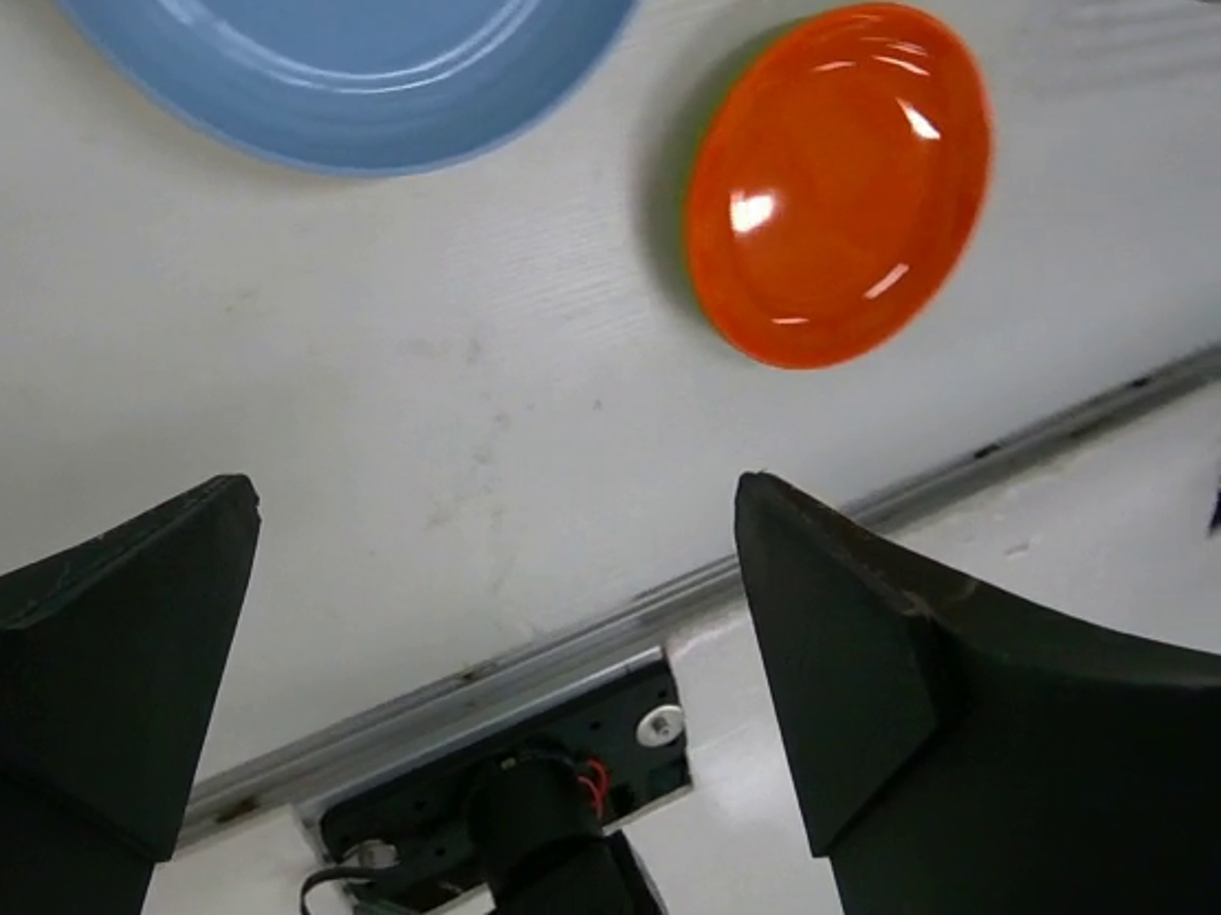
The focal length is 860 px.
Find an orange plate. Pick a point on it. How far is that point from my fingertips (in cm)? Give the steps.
Where the fingertips would meet: at (489, 493), depth ≈ 14.9 cm
Orange plate: at (837, 190), depth ≈ 36.7 cm
Ahead = object depth - fingertip depth = 36.7 - 14.9 = 21.8 cm
Right of the fingertips ≈ 14.0 cm
Down from the fingertips ≈ -10.6 cm
Distance = √(ahead² + right² + down²) = √(21.8² + 14.0² + (-10.6)²) = 28.0 cm
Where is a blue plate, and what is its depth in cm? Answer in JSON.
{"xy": [337, 14], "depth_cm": 27.1}
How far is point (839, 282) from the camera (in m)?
0.386
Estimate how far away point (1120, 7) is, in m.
0.389
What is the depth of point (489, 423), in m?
0.368
